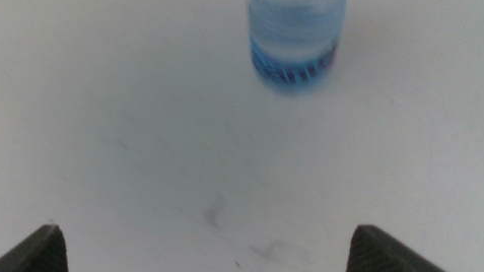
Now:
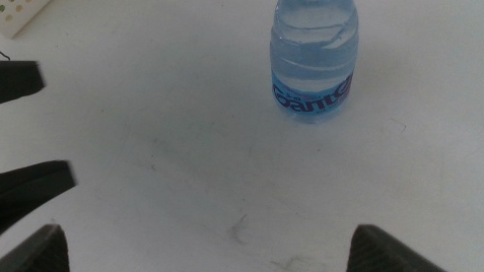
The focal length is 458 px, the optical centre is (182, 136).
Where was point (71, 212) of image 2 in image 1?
[36, 194]
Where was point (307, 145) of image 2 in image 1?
[290, 120]
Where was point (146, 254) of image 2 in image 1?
[114, 240]
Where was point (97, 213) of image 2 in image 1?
[61, 196]
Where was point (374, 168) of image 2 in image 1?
[361, 145]
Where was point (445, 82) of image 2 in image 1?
[439, 50]
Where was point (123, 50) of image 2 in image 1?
[88, 14]
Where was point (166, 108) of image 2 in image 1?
[136, 79]
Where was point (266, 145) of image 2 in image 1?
[245, 120]
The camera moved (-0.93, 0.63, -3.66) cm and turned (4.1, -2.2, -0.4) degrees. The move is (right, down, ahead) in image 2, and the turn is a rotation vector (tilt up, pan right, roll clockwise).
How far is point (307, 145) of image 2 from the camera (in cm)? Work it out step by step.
Same point in image 1: (290, 120)
Lens distortion: small
Without the rotation = (290, 120) rotated by (-4.1, 2.2, 0.4) degrees = (309, 154)
Disparity in y = 154 - 145 = 9 px, too small to triangulate
Depth by eye ≈ 39.5 cm
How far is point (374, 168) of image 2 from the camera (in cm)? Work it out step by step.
Same point in image 1: (361, 145)
Lens distortion: small
Without the rotation = (361, 145) rotated by (-4.1, 2.2, 0.4) degrees = (382, 180)
Disparity in y = 180 - 168 = 12 px
Pixels from centre = 180 - 136 = 44 px
Depth = (focal length · move down - pixels from centre · move ahead) / disparity = (458 · 0.63 - 44 · (-3.66)) / 12 = (288.54 - (-161.04)) / 12 = 449.58 / 12 = 37.5 cm
